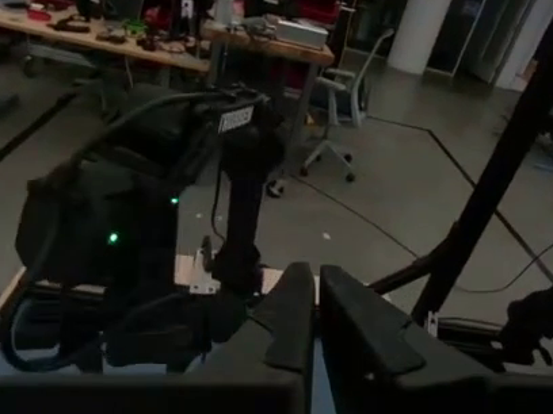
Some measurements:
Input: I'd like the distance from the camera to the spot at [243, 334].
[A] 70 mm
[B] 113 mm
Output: A
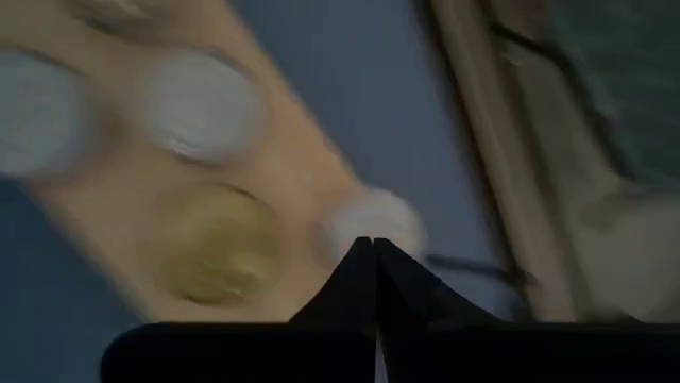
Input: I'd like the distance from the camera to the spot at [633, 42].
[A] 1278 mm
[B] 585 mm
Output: A
